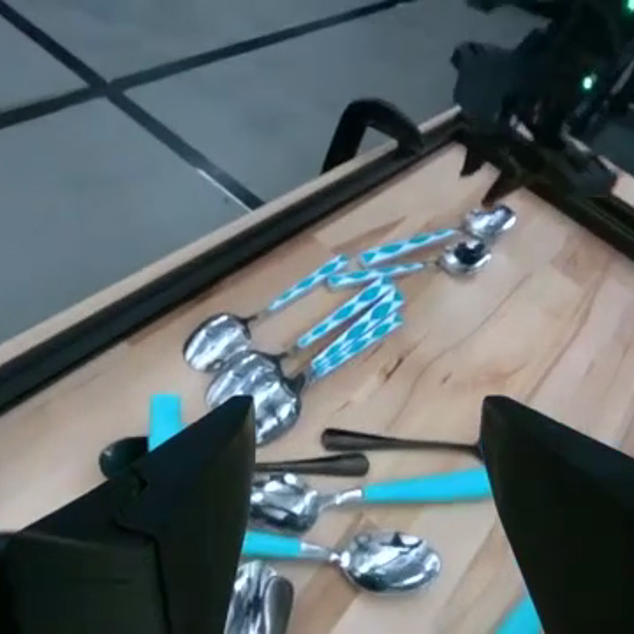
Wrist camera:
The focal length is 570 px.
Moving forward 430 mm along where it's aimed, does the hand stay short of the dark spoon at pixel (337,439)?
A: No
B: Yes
A
